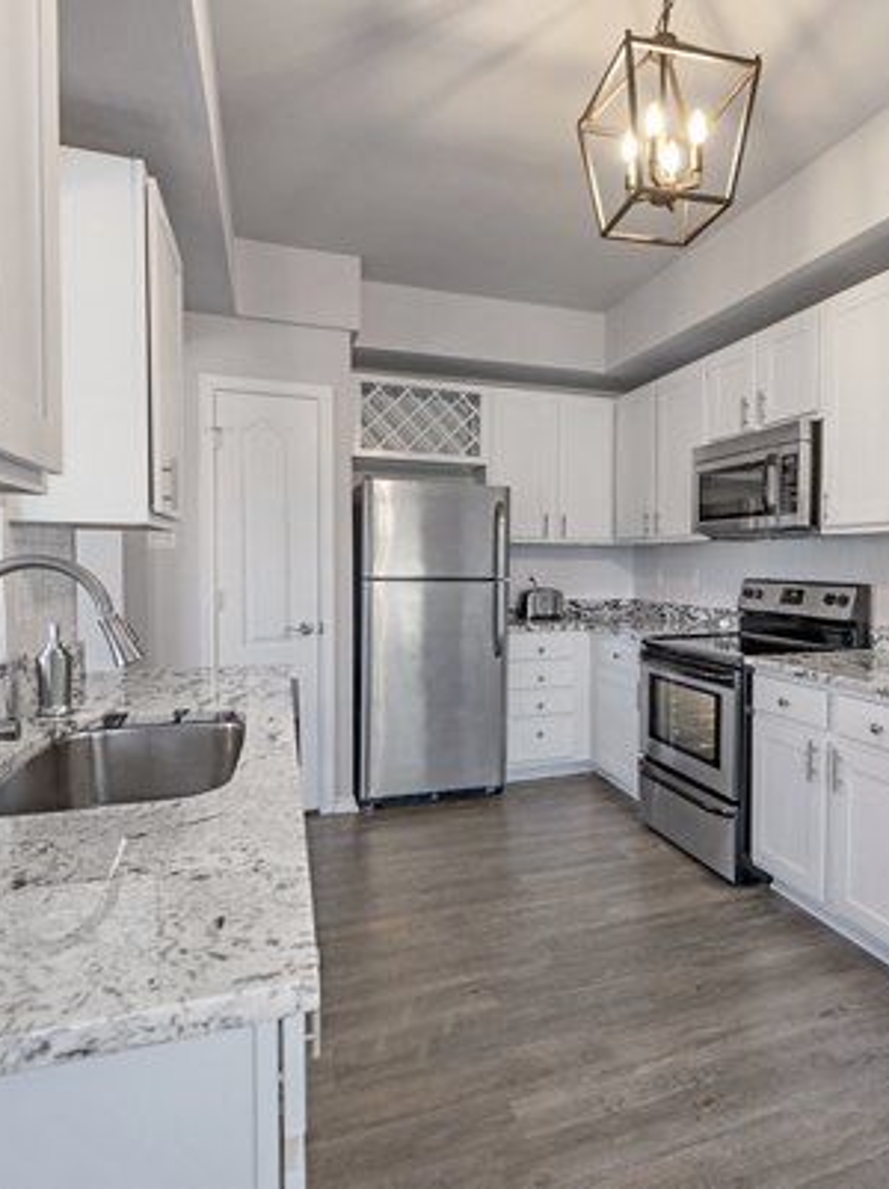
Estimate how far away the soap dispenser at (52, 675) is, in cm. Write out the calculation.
Edges: (54, 622), (53, 718)
True span ≈ 21.7 cm
Span in the image = √((54 − 53)² + (718 − 622)²) = 96 px
Focal length ≈ 770 px
Depth = focal length × true span ÷ span in the image = 770 × 21.7 ÷ 96 = 174.1 cm
